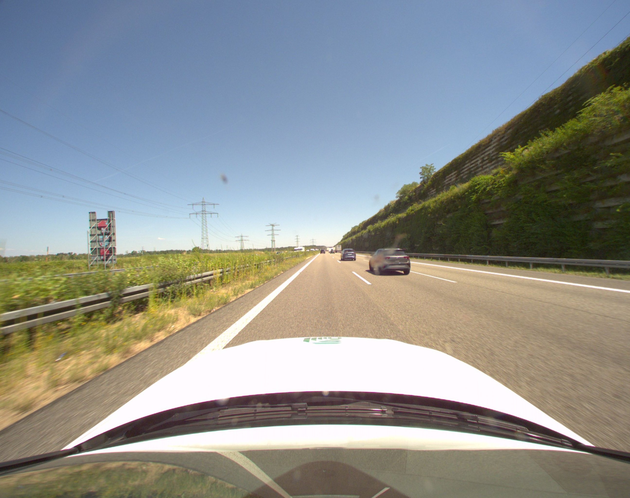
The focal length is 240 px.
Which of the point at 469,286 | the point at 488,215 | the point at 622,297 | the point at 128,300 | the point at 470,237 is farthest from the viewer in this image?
the point at 470,237

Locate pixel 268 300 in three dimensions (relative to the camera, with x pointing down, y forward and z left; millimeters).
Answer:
(1617, 7254, 1569)

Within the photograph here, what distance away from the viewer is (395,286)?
9.38 m

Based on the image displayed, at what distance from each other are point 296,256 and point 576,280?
3157 centimetres

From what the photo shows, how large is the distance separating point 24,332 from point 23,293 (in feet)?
4.12

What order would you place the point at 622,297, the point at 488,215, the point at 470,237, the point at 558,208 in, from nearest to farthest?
the point at 622,297 → the point at 558,208 → the point at 488,215 → the point at 470,237

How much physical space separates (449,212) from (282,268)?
25.2m

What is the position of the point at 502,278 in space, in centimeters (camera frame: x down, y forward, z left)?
(141, 1108, -860)

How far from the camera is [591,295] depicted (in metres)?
6.92

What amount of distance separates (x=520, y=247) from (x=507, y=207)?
3.78 metres

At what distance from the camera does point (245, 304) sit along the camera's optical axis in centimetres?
686

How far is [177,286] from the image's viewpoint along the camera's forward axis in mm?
7051

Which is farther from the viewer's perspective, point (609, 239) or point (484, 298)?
point (609, 239)

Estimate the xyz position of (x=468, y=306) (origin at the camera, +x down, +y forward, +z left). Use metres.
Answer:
(1.48, 6.04, -3.81)

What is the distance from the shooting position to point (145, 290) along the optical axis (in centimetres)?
605

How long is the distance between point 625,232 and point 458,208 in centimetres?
1729

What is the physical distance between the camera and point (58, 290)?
4.02m

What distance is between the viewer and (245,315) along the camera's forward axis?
5.66 m

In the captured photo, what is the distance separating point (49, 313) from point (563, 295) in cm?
1205

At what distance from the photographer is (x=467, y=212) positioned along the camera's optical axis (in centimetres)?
2665

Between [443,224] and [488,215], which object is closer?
[488,215]

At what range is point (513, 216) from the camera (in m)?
19.9

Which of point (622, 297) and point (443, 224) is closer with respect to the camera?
point (622, 297)
